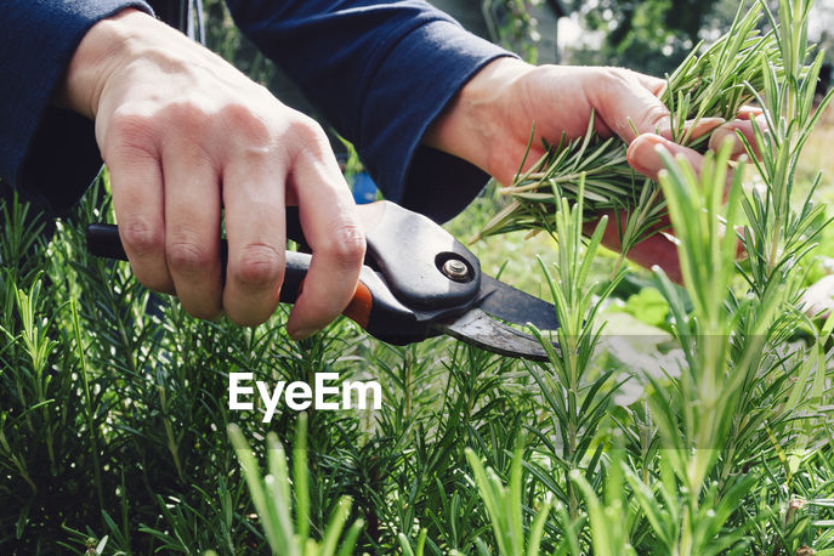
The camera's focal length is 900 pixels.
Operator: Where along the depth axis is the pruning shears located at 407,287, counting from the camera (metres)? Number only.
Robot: 0.390
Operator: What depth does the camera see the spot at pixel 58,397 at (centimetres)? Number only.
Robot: 34.6
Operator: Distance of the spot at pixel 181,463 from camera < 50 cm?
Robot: yes
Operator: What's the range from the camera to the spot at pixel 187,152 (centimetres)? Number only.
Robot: 36.3
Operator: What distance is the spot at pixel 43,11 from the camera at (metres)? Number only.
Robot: 0.404
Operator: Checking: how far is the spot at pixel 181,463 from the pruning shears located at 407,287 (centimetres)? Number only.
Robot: 12.1
